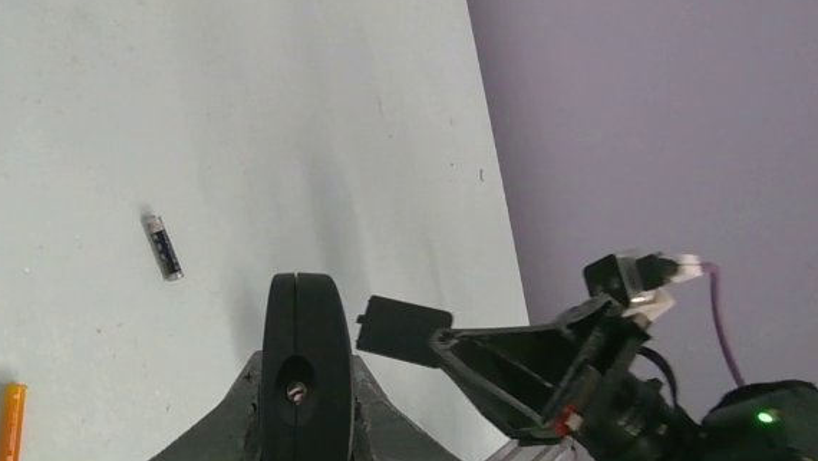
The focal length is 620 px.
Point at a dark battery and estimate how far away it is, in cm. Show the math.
Position in the image: (164, 250)
Edge pixels: (151, 216), (175, 279)
Apparent size = √((175 − 151)² + (279 − 216)²) = 67 px
Real size ≈ 4.3 cm
Distance = focal length × real size / apparent size = 620 × 4.3 / 67 = 39.8 cm
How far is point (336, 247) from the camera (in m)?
0.533
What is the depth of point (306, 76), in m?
0.533
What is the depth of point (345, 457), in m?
0.090
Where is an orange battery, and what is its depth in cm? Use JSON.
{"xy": [12, 391], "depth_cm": 31.6}
